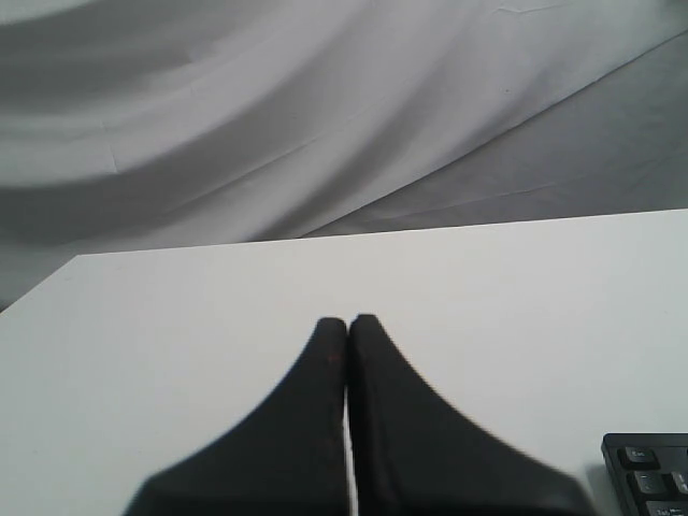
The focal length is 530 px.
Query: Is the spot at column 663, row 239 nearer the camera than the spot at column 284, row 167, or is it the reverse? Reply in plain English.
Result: In the comparison between the spot at column 663, row 239 and the spot at column 284, row 167, the closer to the camera is the spot at column 663, row 239.
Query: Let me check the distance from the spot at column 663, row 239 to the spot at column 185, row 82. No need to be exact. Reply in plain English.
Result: distance from the spot at column 663, row 239 to the spot at column 185, row 82 is roughly 92 cm
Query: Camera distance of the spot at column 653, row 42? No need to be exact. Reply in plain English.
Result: The spot at column 653, row 42 lies at roughly 103 cm from the camera.
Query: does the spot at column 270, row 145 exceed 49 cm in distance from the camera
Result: Yes
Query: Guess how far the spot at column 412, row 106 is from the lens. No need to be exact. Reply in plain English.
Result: The estimated depth of the spot at column 412, row 106 from the camera is 112 cm.
